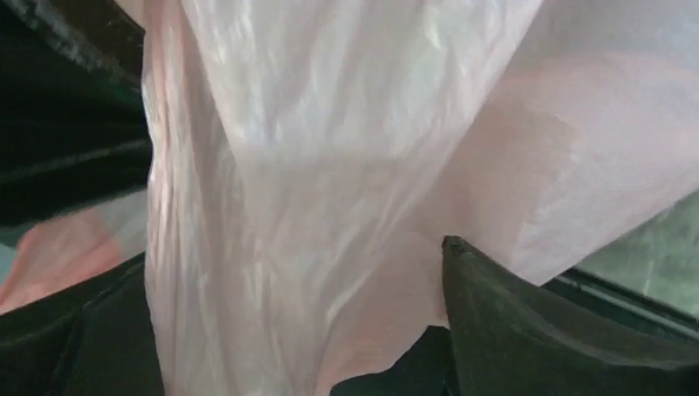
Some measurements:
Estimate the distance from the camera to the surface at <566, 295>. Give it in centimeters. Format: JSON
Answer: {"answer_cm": 27.0}
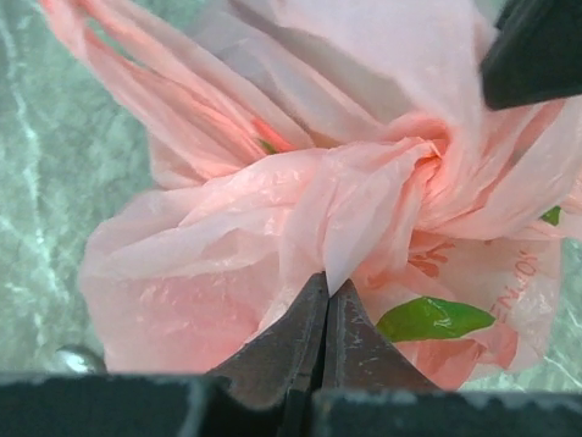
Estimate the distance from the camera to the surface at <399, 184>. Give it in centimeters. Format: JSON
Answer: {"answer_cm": 13.6}
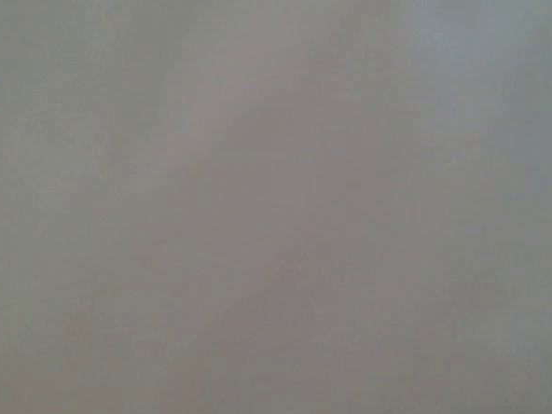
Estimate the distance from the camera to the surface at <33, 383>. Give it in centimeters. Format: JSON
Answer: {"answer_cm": 4.6}
